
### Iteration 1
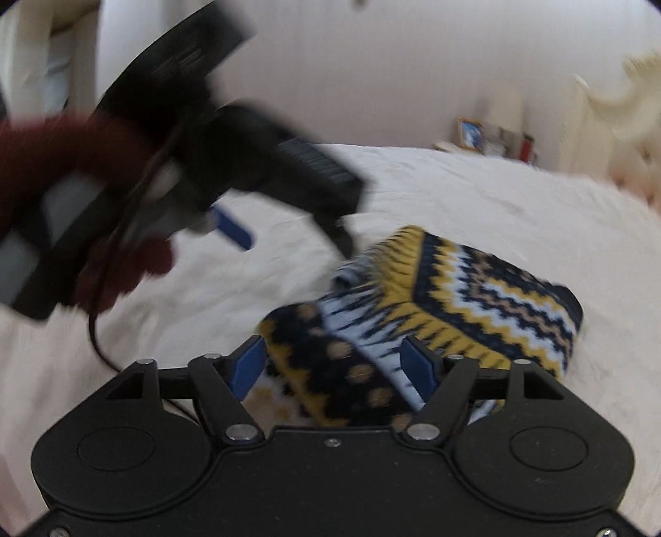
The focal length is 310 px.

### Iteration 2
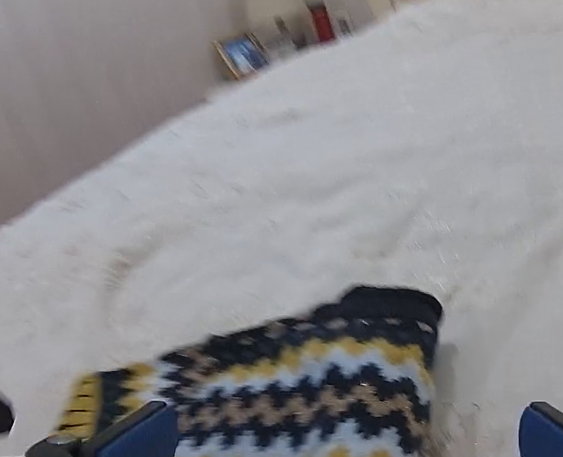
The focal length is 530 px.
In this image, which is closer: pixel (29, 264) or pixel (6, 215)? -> pixel (29, 264)
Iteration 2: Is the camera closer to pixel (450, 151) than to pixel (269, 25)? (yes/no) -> yes
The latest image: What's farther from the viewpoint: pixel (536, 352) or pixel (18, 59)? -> pixel (18, 59)
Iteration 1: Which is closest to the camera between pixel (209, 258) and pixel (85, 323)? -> pixel (85, 323)
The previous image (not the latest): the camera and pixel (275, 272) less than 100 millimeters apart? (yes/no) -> no
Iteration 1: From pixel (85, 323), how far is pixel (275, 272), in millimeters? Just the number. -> 200
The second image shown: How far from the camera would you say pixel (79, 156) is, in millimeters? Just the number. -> 1539
